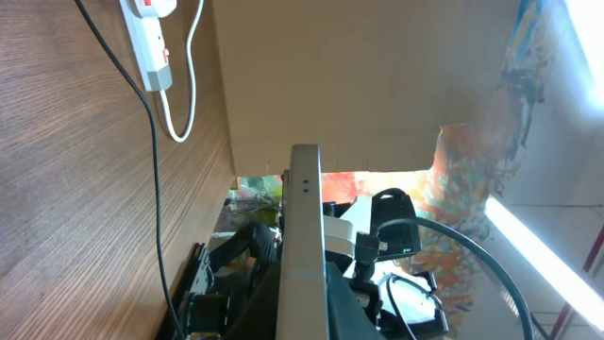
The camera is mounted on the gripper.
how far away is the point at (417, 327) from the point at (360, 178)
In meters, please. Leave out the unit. 2.18
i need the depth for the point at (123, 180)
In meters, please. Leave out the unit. 0.39
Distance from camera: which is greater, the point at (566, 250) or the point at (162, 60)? point at (566, 250)
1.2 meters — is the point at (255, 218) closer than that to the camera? No.
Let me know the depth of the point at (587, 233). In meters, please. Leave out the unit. 2.69
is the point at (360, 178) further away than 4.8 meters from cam No.
